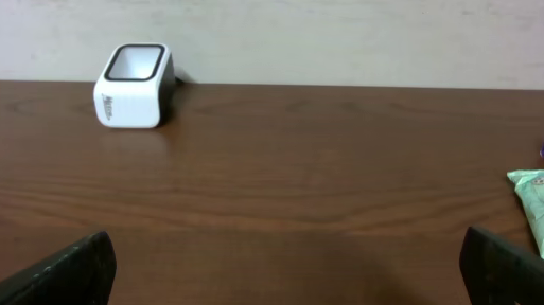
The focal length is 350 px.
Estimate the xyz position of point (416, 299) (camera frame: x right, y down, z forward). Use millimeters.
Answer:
(110, 112, 263)

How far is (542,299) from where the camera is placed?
0.067m

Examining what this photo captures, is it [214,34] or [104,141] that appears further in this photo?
[214,34]

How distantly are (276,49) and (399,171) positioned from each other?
0.296m

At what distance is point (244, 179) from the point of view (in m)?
0.387

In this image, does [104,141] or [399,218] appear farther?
[104,141]

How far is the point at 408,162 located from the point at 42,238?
39.0cm

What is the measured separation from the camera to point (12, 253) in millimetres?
309

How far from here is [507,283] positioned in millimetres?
77

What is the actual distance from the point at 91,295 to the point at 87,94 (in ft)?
1.874

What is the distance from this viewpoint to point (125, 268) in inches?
11.53

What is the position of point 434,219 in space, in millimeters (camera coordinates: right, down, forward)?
(158, 65, 331)

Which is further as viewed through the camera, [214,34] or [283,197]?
[214,34]

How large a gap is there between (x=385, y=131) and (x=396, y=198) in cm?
13.9

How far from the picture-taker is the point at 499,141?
0.447m

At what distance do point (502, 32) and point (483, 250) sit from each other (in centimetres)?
59.9

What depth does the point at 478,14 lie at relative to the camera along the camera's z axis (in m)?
0.524

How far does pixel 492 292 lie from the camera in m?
0.083

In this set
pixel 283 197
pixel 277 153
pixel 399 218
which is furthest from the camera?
pixel 277 153

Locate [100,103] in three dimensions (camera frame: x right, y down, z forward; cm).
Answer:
(-22.6, -6.6, 45.7)

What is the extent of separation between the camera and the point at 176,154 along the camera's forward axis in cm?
43.0

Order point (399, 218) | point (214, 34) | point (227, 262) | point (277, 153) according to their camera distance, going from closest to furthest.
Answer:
1. point (227, 262)
2. point (399, 218)
3. point (277, 153)
4. point (214, 34)

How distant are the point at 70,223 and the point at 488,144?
19.52 inches
